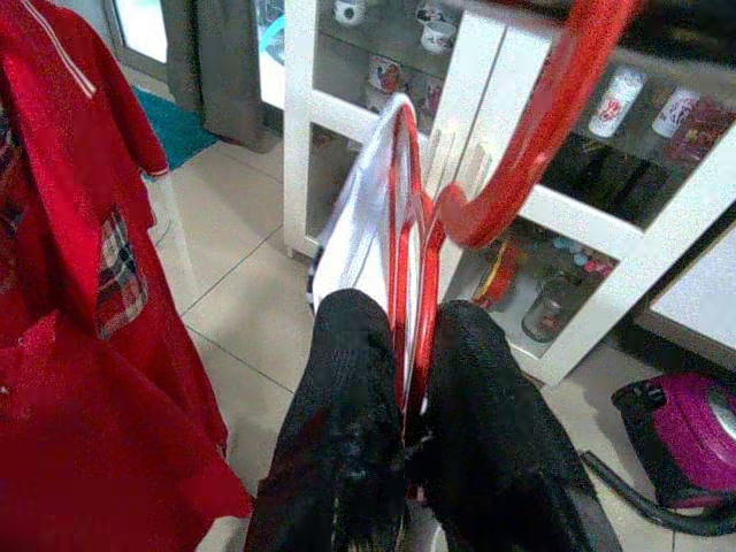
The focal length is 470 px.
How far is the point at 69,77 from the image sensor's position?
281mm

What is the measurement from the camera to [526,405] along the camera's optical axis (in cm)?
6.5

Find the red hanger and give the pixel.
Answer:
[524, 128]

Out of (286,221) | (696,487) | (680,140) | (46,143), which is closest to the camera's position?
(46,143)

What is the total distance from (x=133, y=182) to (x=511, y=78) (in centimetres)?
51.5

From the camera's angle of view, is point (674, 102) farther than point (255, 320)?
No

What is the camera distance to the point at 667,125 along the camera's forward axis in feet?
2.25

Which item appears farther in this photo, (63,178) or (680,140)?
(680,140)

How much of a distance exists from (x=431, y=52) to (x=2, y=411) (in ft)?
2.41

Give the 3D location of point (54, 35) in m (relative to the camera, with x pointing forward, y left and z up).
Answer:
(0.272, 0.185, 0.138)

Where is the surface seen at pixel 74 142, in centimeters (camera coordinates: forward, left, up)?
(28.1, 17.9, 7.8)

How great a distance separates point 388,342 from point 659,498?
3.560 ft

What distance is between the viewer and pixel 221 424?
666 mm

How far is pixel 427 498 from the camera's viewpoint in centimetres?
7.0

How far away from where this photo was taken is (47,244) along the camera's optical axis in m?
0.30

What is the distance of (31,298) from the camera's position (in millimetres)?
295

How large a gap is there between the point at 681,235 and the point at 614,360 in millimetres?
535

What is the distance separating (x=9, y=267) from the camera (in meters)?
0.28
